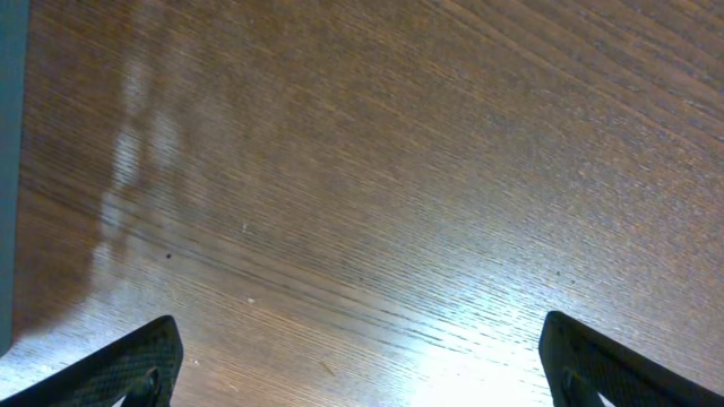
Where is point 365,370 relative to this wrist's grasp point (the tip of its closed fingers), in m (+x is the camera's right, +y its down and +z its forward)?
(0.003, 0.069, 0.133)

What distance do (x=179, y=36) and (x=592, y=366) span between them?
0.638ft

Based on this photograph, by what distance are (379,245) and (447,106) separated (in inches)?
3.11

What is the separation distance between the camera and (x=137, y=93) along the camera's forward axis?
0.579 ft

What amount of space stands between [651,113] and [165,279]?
0.873ft

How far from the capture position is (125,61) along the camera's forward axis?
0.17 metres

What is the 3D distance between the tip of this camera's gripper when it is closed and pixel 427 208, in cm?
10.5

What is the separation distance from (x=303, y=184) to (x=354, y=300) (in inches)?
2.88

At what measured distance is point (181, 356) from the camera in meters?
0.10

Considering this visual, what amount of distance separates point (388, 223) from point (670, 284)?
0.516 ft

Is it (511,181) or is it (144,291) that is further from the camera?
(144,291)

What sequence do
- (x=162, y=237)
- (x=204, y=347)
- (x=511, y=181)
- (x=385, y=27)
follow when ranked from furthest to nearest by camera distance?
(x=204, y=347), (x=162, y=237), (x=511, y=181), (x=385, y=27)

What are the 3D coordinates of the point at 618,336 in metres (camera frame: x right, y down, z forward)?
(0.148, 0.076, 0.210)

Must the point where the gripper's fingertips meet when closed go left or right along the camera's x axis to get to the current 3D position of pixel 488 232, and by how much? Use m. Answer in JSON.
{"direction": "right", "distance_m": 0.066}

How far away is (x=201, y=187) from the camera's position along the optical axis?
0.19 meters

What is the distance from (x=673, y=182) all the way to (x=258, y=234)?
0.696 ft

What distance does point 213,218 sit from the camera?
0.647 feet

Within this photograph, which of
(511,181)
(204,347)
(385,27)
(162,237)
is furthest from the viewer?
(204,347)

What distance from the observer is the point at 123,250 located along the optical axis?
20.7 cm

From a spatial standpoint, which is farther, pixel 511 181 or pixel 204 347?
pixel 204 347

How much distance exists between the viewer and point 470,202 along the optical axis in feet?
0.61

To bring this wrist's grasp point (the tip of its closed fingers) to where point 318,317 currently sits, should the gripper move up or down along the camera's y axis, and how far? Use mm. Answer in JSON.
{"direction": "down", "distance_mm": 32}

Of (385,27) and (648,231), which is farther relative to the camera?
(648,231)

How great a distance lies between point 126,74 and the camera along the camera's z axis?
174 millimetres

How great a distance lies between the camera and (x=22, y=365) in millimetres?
241

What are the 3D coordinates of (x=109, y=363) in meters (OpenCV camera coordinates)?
(-0.049, 0.030, 0.070)

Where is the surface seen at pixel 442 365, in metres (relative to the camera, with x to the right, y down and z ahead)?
(0.049, 0.099, 0.224)
